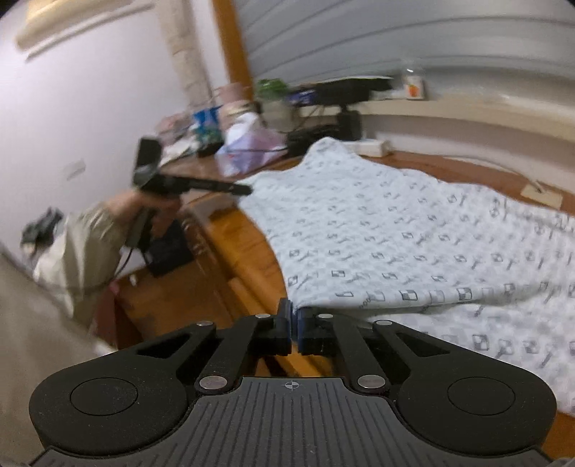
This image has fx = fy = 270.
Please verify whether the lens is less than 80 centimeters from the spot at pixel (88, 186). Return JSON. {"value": false}
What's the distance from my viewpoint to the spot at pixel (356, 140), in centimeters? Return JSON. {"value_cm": 55.8}
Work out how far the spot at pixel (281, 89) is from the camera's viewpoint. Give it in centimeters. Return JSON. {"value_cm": 67.9}
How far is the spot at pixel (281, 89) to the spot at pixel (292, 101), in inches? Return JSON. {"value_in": 2.5}
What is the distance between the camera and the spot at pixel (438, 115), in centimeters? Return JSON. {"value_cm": 38.3}
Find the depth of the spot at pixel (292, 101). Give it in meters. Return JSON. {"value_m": 0.733}
